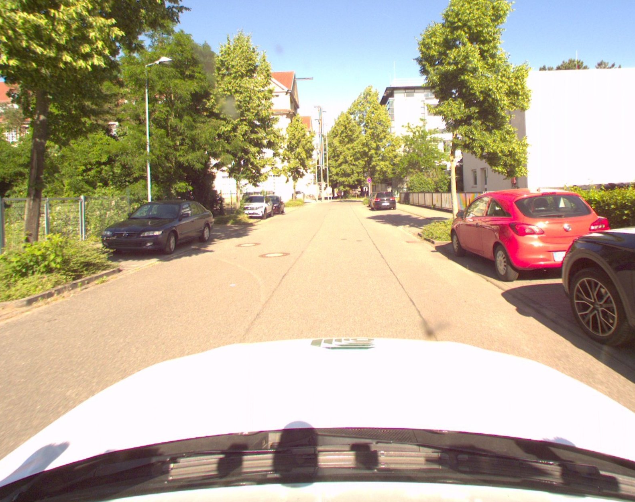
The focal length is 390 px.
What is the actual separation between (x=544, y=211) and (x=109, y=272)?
812cm

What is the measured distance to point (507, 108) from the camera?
403 inches

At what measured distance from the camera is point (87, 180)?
18.5 metres

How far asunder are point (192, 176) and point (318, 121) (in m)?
42.4

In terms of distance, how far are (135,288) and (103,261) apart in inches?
68.6

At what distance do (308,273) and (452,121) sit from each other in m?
7.50

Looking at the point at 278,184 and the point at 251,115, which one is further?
the point at 278,184

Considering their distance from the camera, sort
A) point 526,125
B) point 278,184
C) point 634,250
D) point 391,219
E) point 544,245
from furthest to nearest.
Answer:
point 278,184 > point 526,125 > point 391,219 > point 544,245 > point 634,250

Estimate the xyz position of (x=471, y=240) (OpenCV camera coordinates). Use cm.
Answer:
(311, -22, 775)

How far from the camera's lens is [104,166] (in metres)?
19.5

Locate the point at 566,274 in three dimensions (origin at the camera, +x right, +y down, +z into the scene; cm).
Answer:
(279, 26, 431)

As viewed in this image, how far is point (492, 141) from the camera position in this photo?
10906 millimetres

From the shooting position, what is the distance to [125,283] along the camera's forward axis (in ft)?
24.7

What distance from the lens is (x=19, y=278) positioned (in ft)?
22.7

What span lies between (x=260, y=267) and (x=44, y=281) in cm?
364

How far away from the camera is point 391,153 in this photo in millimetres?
41908

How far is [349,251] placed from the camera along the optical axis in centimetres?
995

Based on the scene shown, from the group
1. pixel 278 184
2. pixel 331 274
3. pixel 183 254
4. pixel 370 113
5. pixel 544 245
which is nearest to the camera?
pixel 544 245

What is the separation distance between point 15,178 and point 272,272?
1697 cm

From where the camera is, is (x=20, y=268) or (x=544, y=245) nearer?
(x=544, y=245)

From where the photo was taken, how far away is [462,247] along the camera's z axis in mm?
8559

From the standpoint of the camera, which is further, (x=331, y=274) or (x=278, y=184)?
(x=278, y=184)

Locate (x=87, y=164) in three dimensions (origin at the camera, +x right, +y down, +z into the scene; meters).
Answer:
(-10.87, -4.12, 18.64)
